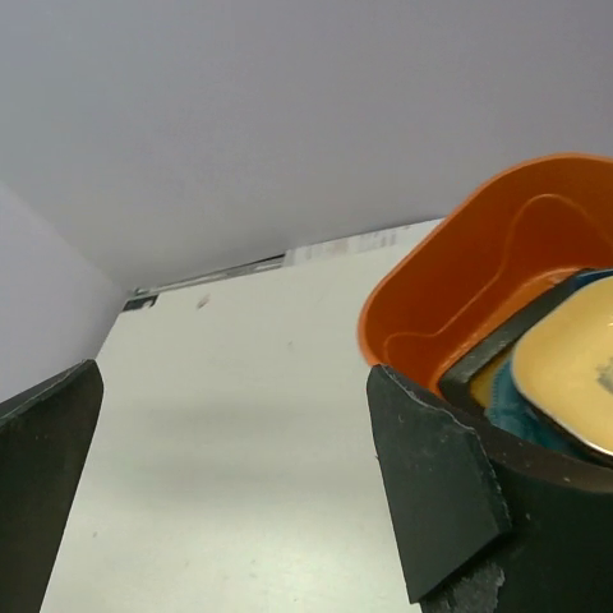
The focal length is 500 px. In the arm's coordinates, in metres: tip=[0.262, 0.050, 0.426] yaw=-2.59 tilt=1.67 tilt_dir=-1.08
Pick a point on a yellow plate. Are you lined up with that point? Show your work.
Yellow plate: pixel (589, 364)
Spot straight below the gripper: below the picture
Error right in the picture ≈ 0.123 m
Error up in the picture ≈ 0.159 m
Picture right, in the arm's axes = (cos(yaw), sin(yaw)) = (cos(-2.59), sin(-2.59)) = (-0.852, -0.524)
Picture up, in the arm's axes = (-sin(yaw), cos(yaw)) = (0.524, -0.852)
Move = error right * picture right + error up * picture up = 0.123 * (-0.852, -0.524) + 0.159 * (0.524, -0.852) = (-0.021, -0.200) m
New position = tip + move = (0.262, 0.050) + (-0.021, -0.200) = (0.241, -0.150) m
Length of the move = sqrt((-0.021)^2 + (-0.200)^2) = 0.201 m
Lined up (within 0.02 m)? 0.201 >= 0.02, so no
